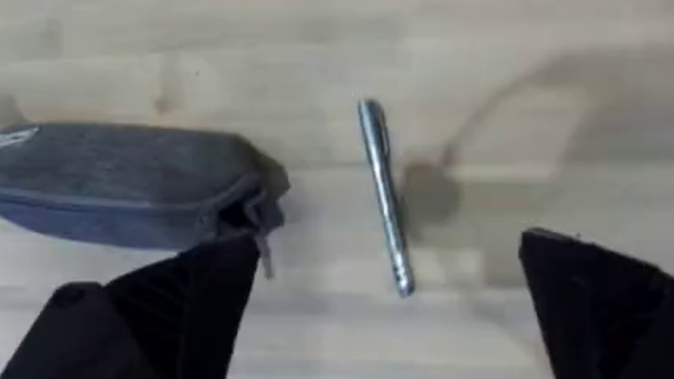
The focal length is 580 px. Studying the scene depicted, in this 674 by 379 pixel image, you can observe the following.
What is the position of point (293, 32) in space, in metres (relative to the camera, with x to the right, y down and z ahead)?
(-0.030, -0.111, 0.419)

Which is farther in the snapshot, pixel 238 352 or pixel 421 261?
pixel 238 352

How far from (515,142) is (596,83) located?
0.207 ft

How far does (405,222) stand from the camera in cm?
41.1

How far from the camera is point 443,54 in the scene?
1.285 ft

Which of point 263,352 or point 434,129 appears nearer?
point 434,129

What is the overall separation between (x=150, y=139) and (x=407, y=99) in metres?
0.180

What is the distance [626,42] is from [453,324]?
22.1cm

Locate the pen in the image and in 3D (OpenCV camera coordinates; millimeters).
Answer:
(384, 199), at (34, 7, 405)

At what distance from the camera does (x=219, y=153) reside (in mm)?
405

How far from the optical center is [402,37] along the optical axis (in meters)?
0.398

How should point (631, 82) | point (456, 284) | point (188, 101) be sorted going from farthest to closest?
point (188, 101), point (456, 284), point (631, 82)

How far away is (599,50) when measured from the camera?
14.32 inches

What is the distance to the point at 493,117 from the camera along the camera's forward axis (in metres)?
0.386

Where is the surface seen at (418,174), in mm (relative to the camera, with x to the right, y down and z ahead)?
(57, -11, 404)

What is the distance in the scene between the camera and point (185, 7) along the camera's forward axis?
44.0 cm

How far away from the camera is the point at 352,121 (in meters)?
0.414

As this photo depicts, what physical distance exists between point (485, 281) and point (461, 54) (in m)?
0.156
